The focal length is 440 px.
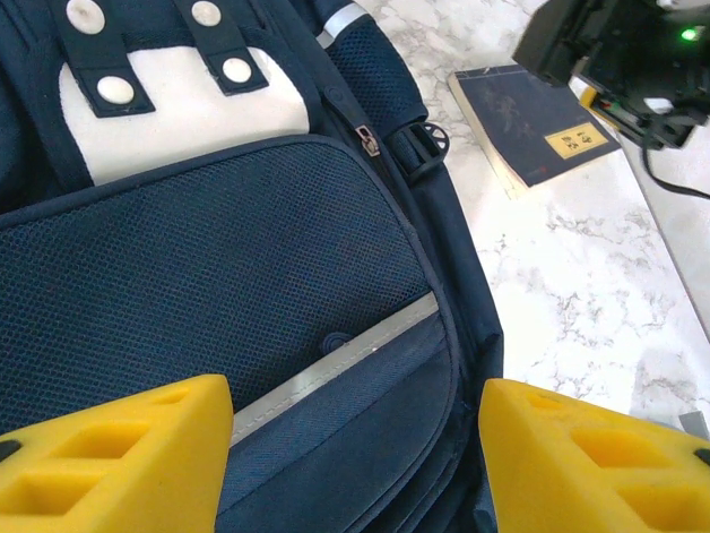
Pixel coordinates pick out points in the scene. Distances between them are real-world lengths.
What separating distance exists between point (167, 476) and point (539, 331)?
35.1cm

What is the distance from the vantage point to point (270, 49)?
235 mm

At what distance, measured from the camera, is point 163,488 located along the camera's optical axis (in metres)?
0.064

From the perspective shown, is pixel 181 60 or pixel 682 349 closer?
pixel 181 60

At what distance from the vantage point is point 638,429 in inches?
2.74

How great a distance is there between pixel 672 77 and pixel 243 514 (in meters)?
0.295

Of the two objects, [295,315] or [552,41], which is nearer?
[295,315]

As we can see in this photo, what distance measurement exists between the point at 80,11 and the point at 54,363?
0.488ft

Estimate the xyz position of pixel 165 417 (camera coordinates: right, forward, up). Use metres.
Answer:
(-0.031, 0.072, -0.025)

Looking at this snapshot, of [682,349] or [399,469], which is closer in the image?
[399,469]

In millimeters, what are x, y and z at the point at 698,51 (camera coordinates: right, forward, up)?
(175, 224, 109)

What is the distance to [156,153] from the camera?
0.621 feet

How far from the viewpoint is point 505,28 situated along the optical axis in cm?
49.7

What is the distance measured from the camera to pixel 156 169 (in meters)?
0.177

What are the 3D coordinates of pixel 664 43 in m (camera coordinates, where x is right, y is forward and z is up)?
(0.170, 0.241, 0.122)

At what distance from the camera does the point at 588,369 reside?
380 mm

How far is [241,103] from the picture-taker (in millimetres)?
217

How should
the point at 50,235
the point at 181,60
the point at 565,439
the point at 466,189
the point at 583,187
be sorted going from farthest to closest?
the point at 583,187 → the point at 466,189 → the point at 181,60 → the point at 50,235 → the point at 565,439

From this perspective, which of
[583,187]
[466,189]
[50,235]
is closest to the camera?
[50,235]

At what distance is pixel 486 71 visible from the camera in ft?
1.424

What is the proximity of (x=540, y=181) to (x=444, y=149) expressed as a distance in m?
0.202

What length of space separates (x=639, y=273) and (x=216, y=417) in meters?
0.505

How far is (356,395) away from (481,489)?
0.069 meters
